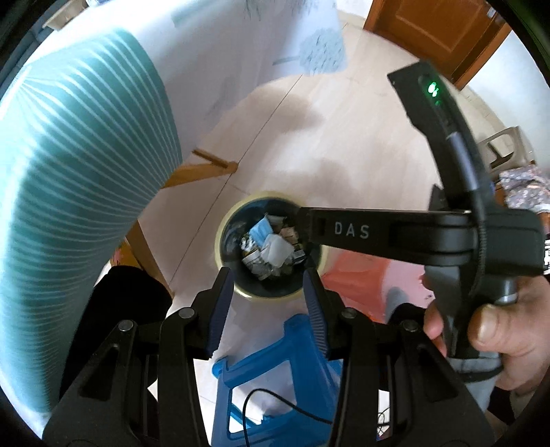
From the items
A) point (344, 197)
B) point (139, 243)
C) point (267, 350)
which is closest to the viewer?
point (139, 243)

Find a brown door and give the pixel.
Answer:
(429, 31)

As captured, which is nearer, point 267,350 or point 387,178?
point 267,350

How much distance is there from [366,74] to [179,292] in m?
1.528

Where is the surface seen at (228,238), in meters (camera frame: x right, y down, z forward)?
(-0.118, 0.056, 0.559)

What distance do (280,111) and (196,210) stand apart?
59.1 centimetres

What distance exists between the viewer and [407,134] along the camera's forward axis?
0.888 metres

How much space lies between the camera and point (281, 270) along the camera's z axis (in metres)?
0.644

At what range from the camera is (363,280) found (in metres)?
0.482

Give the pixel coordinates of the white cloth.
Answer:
(276,250)

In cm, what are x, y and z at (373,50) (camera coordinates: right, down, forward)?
(75.8, -125.2, 106.1)

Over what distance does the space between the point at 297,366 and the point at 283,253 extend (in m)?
0.323

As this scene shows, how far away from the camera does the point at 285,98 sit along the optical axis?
924 millimetres

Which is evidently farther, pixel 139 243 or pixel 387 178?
pixel 387 178

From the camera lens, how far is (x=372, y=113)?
2.988ft

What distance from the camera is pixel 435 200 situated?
2.570ft

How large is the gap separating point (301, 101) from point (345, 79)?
0.346 meters

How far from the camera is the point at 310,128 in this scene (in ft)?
2.903

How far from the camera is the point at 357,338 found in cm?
6.4
